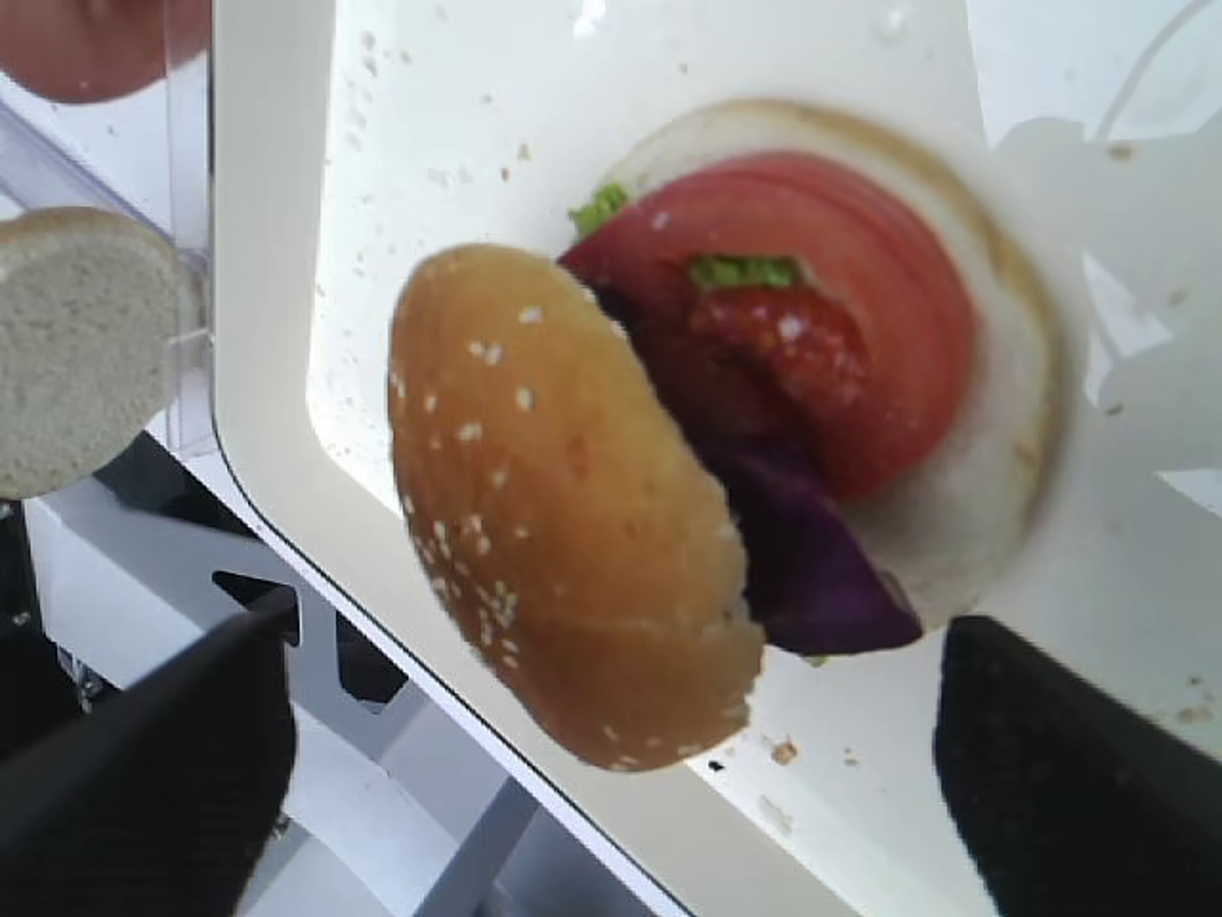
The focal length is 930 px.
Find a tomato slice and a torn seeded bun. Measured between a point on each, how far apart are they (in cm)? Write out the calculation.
Tomato slice: pixel (863, 348), depth ≈ 13.4 cm
Torn seeded bun: pixel (575, 535), depth ≈ 11.8 cm
Offset in the image plane ≈ 4.8 cm
Depth offset = 13.4 - 11.8 = 1.6 cm
Straight-line distance = √(offset in the image plane² + depth offset²) = √(4.8² + 1.6²) = 5.1 cm
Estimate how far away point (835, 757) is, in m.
0.20
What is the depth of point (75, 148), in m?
0.30
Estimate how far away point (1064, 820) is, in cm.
9.0
